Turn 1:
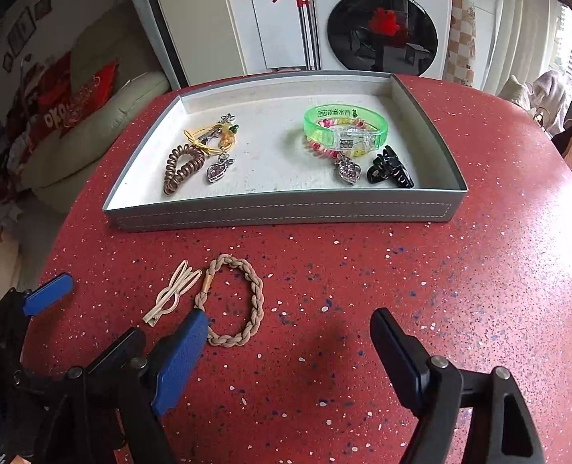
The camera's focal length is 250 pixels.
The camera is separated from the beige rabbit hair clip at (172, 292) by 6.2 inches.
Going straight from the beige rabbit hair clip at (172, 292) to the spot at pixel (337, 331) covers 4.5 inches.
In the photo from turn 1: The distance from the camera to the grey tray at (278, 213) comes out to 6.5 inches.
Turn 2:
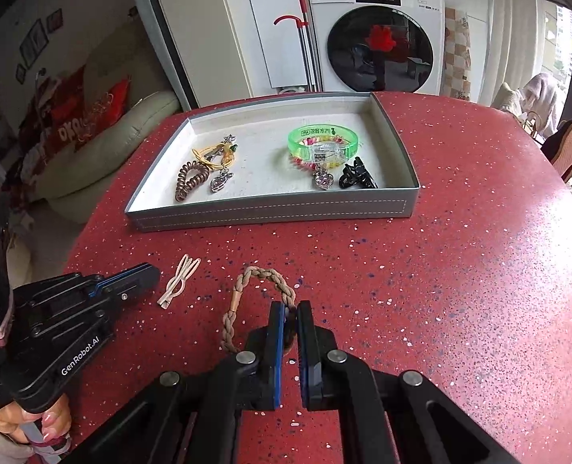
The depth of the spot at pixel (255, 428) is 4.8 inches.
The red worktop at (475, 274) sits 6.1 inches from the camera.
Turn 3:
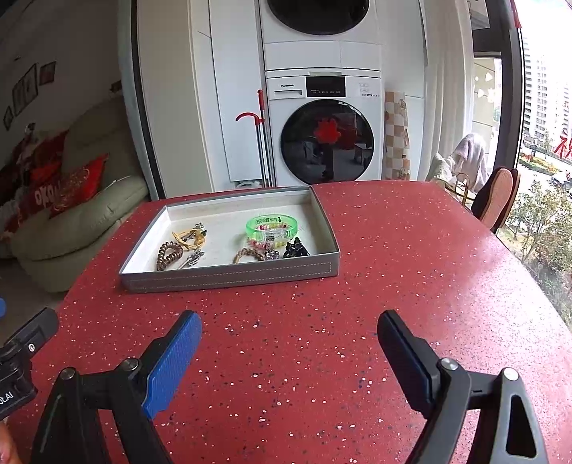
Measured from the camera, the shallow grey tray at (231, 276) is 11.0 inches away.
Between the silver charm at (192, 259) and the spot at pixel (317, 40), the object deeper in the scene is the spot at pixel (317, 40).
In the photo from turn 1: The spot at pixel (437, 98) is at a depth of 10.5 inches.
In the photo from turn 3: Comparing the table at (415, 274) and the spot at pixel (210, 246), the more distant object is the spot at pixel (210, 246).
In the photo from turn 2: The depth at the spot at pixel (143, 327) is 7.1 inches.
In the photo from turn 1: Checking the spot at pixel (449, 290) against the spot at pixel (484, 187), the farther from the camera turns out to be the spot at pixel (484, 187).
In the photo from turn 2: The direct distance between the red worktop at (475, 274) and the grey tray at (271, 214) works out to 7.2 inches.
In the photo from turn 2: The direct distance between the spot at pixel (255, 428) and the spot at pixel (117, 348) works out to 5.7 inches.
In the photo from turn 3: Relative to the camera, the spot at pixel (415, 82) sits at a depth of 44.1 inches.
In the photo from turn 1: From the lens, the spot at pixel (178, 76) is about 31.7 inches away.
